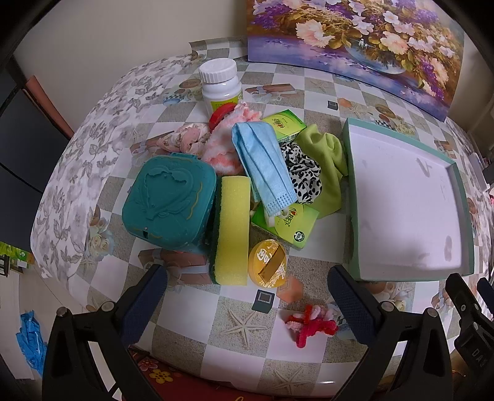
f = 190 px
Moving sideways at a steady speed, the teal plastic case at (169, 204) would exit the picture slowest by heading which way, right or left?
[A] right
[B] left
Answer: A
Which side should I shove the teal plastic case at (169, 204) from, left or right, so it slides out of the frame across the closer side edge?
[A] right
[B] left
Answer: A
